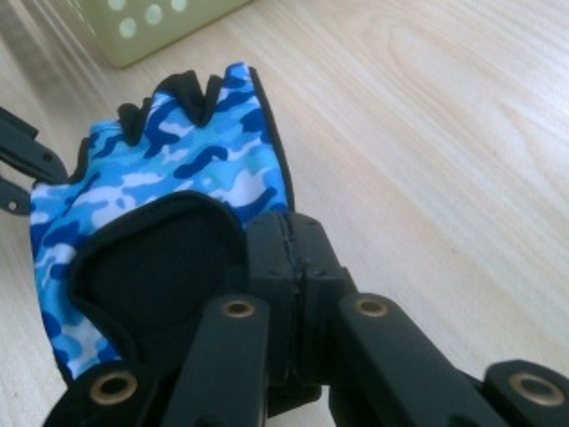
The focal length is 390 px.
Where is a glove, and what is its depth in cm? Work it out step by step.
Pixel: (138, 227)
Edges: (33, 252), (292, 200)
Apparent size = √((292 - 33)² + (252 - 200)²) = 264 px
True size ≈ 6.8 cm
Depth = focal length · true size / apparent size = 390 · 6.8 / 264 = 10.0 cm
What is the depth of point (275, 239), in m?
0.087
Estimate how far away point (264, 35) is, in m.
0.216
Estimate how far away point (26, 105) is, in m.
0.207
